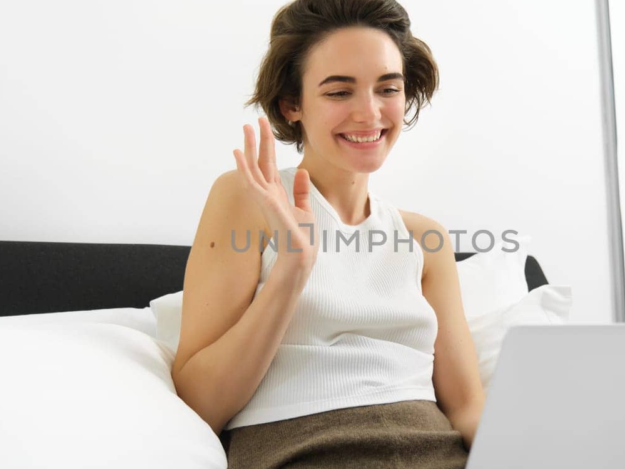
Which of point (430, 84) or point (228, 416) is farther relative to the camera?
point (430, 84)

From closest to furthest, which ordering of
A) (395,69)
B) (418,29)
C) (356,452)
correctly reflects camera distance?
1. (356,452)
2. (395,69)
3. (418,29)

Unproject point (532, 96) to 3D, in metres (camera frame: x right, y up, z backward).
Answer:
(0.62, 0.39, -2.22)

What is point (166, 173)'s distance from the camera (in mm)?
1684

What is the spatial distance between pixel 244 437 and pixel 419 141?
42.9 inches

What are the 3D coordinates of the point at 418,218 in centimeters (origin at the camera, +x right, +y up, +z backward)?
(20, 3, -151)

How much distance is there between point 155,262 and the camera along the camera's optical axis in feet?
5.04

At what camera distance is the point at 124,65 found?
64.8 inches

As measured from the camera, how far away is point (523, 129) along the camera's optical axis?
7.22 feet

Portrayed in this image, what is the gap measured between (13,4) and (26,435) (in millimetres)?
997

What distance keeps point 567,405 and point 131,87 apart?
1.21 metres

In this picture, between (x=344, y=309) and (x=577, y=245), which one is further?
(x=577, y=245)

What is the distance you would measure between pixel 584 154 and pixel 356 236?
1.22 meters

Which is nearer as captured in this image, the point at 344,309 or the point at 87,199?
the point at 344,309

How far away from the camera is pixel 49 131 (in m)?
1.56

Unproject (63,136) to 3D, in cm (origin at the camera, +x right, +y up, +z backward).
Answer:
(-47, 19, -157)

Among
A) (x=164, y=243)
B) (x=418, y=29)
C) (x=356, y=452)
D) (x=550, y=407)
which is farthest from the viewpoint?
(x=418, y=29)

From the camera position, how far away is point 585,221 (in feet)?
7.52

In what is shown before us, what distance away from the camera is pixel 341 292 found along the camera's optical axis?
4.07 feet

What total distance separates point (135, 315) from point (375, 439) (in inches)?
19.8

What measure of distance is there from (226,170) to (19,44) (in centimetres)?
47

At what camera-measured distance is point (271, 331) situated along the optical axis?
3.67 ft

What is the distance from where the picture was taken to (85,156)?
62.8 inches
